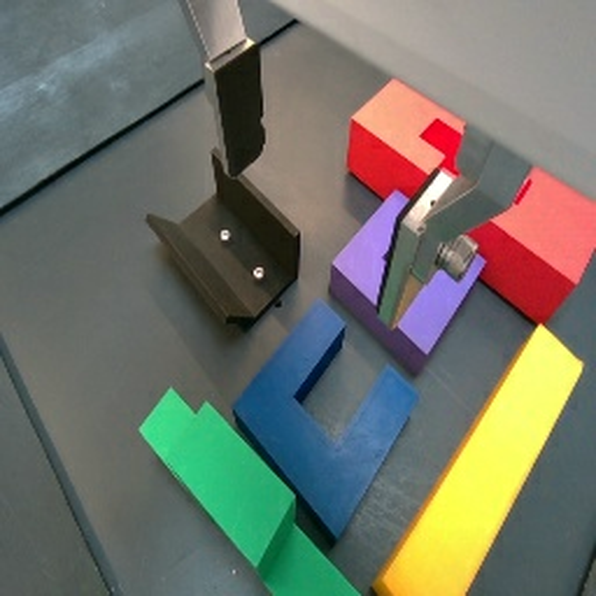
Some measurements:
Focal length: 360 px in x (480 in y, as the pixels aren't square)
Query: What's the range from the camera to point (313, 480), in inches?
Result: Measured from the camera, point (313, 480) is 9.5 inches away.
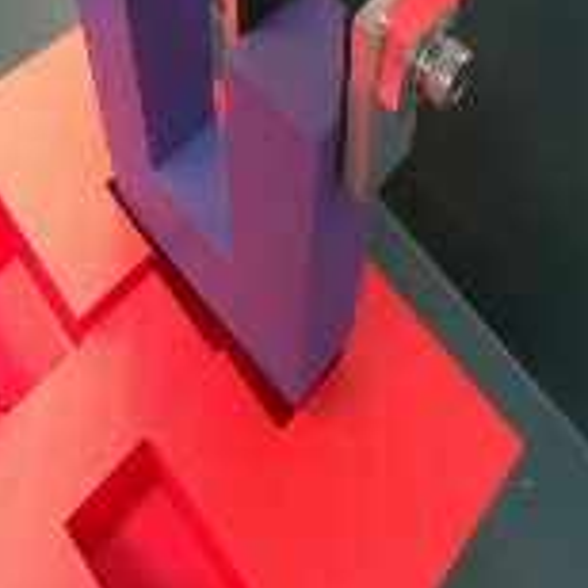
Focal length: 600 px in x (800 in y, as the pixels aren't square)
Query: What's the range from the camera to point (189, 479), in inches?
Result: Measured from the camera, point (189, 479) is 7.9 inches away.
